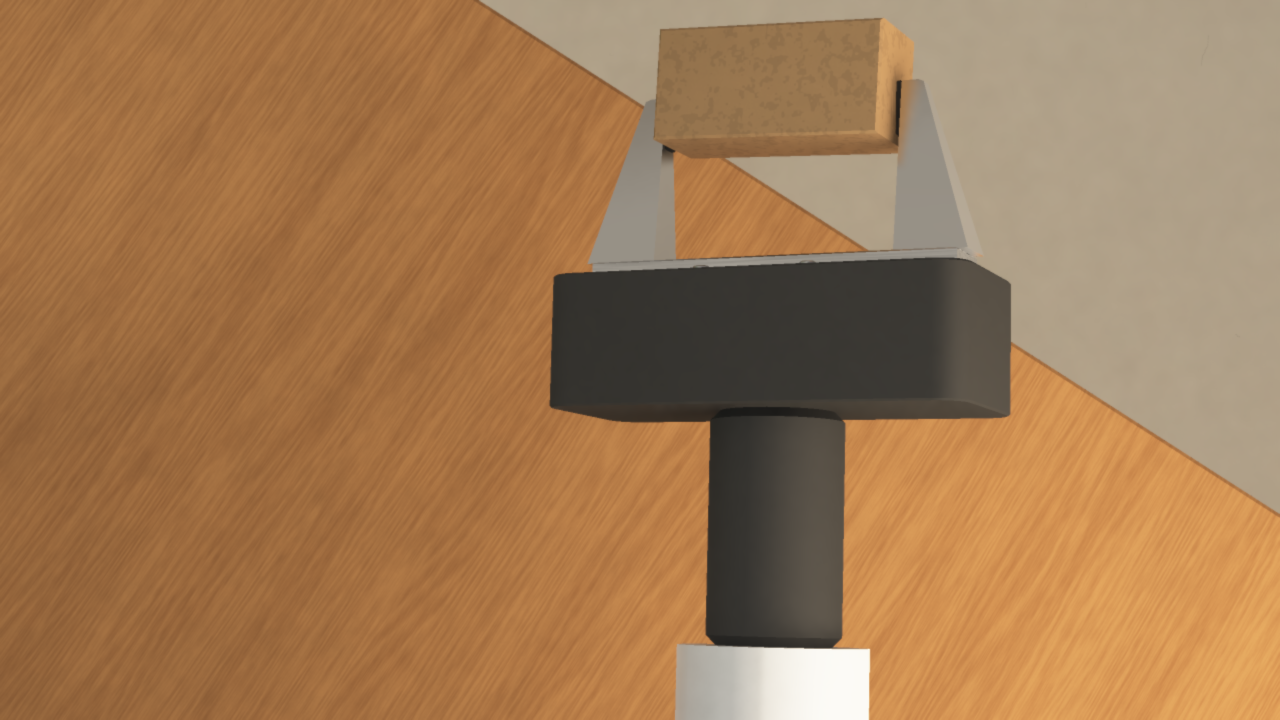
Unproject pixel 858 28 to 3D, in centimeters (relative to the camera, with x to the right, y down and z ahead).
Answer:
(6.5, -9.9, 66.3)

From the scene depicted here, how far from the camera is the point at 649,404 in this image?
0.663m

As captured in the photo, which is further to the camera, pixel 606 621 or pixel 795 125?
pixel 606 621

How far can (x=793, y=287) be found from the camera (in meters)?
0.648

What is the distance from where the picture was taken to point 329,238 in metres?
0.887

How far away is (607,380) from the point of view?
0.669 meters

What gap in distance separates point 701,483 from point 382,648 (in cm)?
14.0

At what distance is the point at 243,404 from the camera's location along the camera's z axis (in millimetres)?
872

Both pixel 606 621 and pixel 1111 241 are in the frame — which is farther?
pixel 1111 241

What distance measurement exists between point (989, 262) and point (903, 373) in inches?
48.38

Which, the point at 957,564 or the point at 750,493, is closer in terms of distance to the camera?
the point at 750,493

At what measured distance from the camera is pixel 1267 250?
1.861 meters

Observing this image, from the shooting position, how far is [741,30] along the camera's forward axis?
67.9 cm

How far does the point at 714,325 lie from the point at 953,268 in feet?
0.241

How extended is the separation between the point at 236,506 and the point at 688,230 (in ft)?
0.690

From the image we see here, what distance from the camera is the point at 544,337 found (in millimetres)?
887

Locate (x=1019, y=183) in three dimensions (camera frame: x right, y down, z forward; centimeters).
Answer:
(31.6, -14.7, 185.3)
